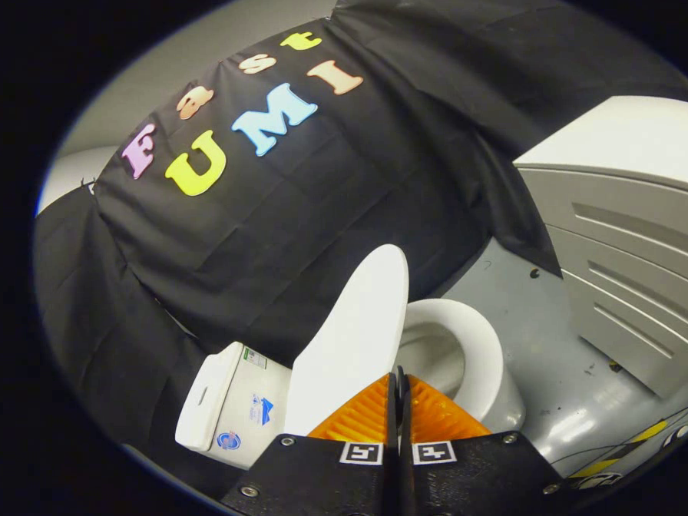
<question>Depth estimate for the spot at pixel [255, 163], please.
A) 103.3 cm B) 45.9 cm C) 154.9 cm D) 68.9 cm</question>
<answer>A) 103.3 cm</answer>
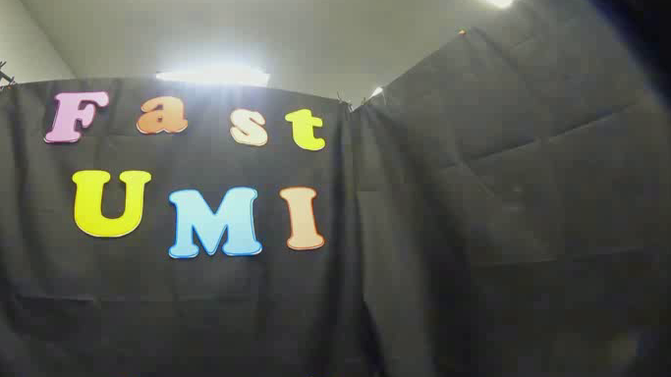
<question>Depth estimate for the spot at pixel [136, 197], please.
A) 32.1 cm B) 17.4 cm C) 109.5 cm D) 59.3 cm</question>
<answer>C) 109.5 cm</answer>
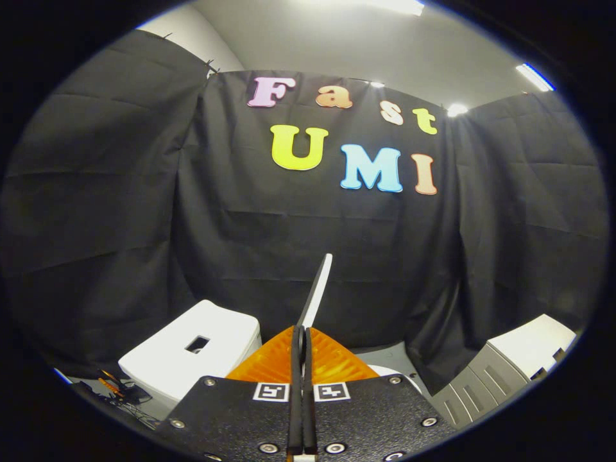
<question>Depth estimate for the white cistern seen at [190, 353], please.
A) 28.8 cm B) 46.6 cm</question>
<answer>A) 28.8 cm</answer>
